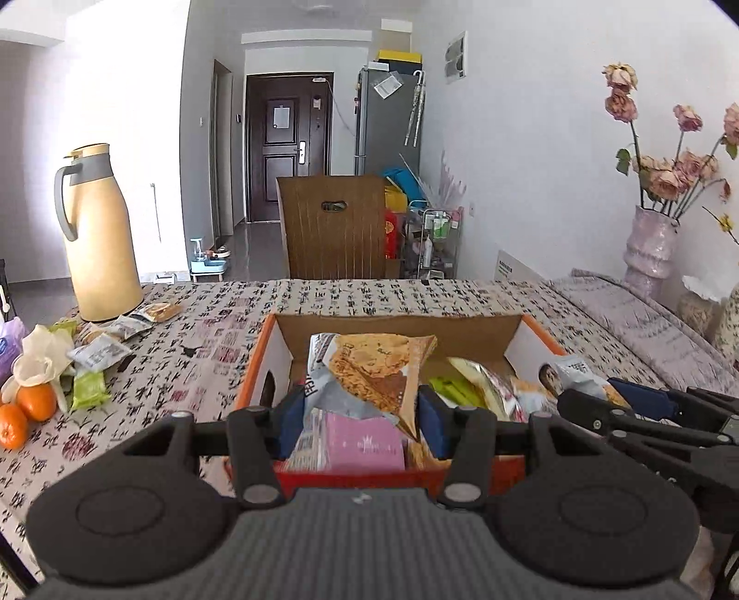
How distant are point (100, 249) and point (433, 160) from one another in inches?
98.18

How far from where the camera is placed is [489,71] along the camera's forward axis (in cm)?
142.9

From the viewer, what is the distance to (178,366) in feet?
1.295

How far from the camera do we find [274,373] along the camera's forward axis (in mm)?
344

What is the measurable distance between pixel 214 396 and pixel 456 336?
298 mm

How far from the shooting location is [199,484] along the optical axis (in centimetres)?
5.7

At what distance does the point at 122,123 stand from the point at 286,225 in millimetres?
2161

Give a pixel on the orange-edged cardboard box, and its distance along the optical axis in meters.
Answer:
(259, 365), 0.308 meters

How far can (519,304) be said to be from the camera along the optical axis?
2.030ft

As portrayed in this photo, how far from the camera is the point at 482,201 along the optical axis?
1.731 meters

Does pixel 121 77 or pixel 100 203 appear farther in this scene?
pixel 121 77

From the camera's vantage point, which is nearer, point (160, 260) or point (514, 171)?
point (514, 171)

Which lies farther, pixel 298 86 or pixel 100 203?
pixel 298 86

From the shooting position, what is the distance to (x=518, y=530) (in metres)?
0.046

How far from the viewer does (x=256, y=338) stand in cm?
47.2

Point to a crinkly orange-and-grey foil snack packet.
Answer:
(370, 374)

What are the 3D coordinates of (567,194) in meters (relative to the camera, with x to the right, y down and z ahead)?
(0.732, -0.413, 1.035)

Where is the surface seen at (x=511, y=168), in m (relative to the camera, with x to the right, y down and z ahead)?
(0.688, -0.654, 1.407)

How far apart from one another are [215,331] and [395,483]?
1.230ft
